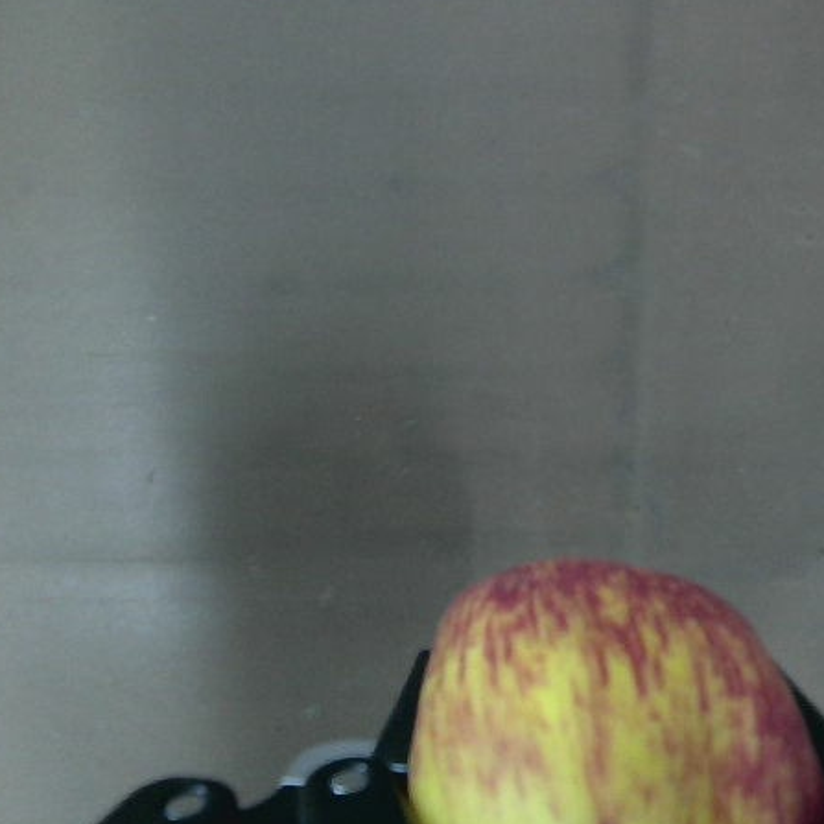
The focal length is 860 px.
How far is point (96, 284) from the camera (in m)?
0.190
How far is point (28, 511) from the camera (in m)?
0.203
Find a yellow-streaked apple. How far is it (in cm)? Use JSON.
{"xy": [611, 719], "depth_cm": 10.2}
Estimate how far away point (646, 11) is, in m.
0.174
